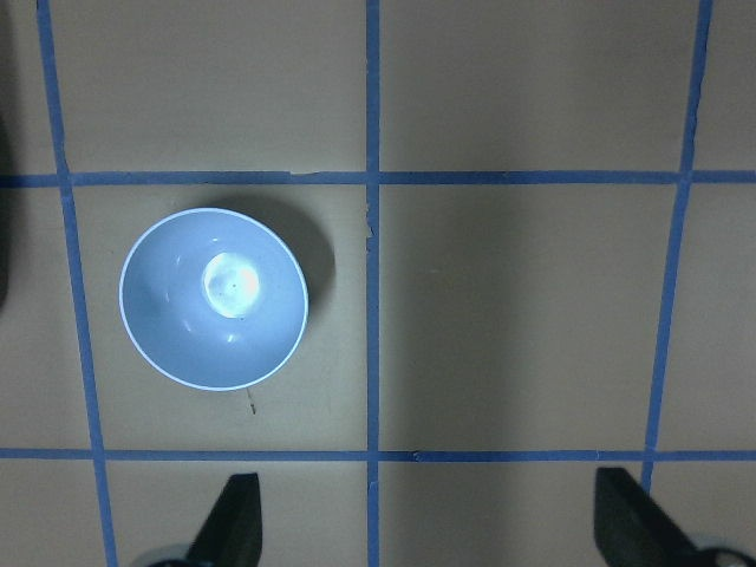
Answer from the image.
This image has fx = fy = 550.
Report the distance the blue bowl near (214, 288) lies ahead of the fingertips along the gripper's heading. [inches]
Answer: 11.3
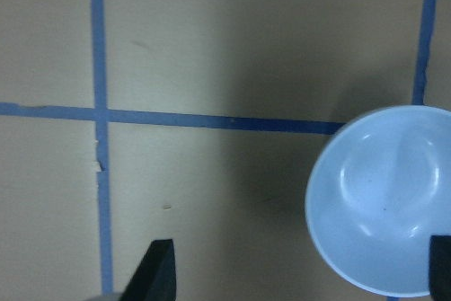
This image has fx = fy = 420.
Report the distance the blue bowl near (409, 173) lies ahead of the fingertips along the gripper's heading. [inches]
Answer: 6.0
